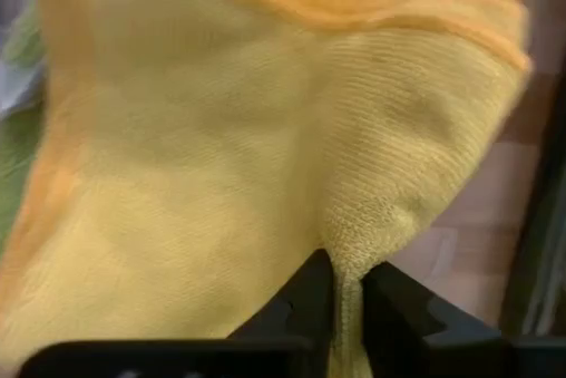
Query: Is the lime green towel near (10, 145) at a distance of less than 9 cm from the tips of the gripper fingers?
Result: No.
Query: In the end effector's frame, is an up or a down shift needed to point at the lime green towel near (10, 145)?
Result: In the gripper's frame, the vertical direction toward the lime green towel near (10, 145) is up.
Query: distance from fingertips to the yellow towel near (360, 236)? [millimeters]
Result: The fingertips are 18 mm from the yellow towel near (360, 236).
